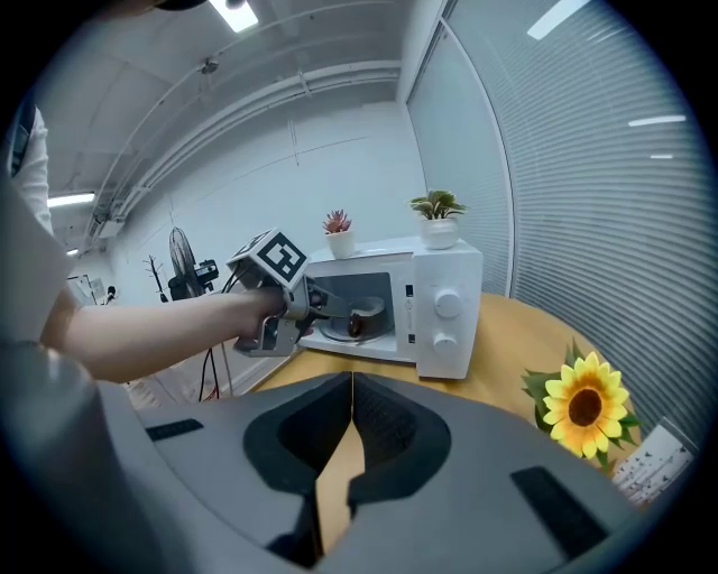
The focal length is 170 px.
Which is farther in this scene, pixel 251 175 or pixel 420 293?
pixel 251 175

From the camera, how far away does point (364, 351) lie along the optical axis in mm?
383

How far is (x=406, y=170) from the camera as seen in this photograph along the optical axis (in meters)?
1.710

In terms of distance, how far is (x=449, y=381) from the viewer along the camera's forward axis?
0.285 m

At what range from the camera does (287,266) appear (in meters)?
0.201

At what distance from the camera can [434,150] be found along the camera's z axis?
47.56 inches

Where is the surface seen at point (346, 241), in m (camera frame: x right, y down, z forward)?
(-0.019, -0.082, 0.294)

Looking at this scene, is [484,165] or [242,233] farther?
[242,233]

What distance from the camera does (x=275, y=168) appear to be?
1773mm

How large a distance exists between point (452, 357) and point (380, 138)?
2362mm

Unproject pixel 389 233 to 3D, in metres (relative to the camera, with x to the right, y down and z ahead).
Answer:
(0.392, -0.649, 1.949)

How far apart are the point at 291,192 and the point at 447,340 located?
2.274 meters

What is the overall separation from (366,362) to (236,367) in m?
0.302

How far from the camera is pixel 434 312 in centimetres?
24.6

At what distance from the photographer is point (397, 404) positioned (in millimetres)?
67

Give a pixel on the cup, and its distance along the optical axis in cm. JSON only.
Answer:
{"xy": [361, 322], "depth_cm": 38.5}

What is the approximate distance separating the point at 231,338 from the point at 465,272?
1.023 feet
